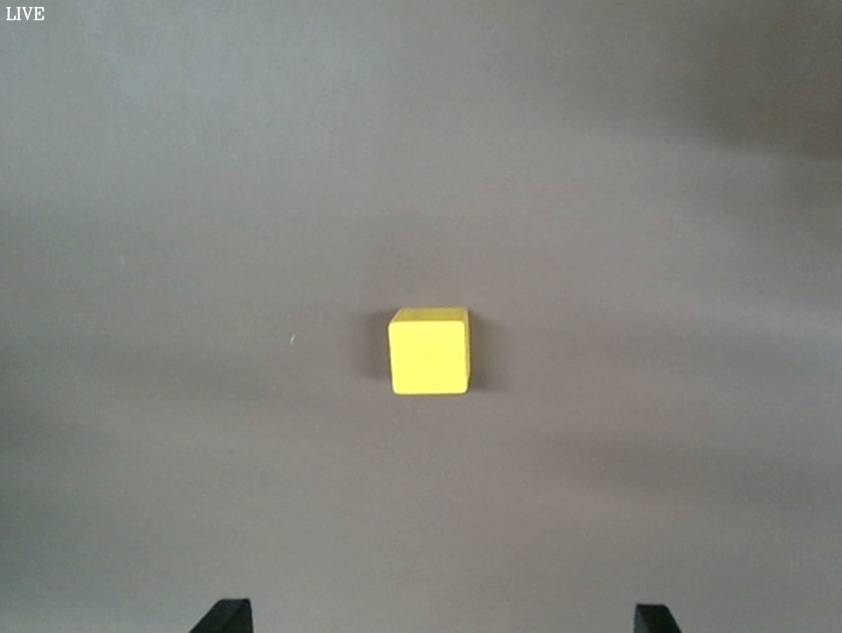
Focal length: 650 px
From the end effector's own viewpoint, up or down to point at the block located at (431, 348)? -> Up
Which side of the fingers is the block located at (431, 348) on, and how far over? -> Left 0.026m
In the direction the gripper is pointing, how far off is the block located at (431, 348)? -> 0.266m
